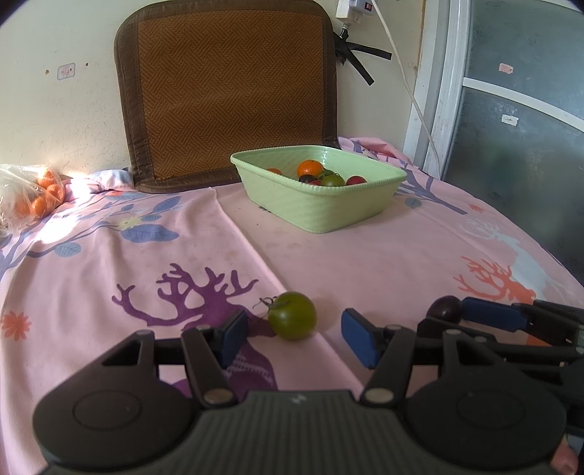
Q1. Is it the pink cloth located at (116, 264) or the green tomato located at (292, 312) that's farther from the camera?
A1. the pink cloth

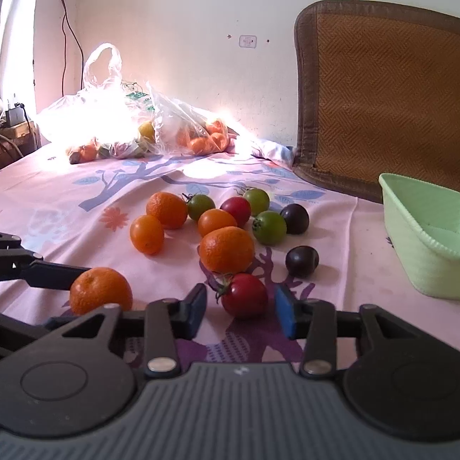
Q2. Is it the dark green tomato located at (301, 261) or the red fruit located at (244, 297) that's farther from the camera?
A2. the dark green tomato

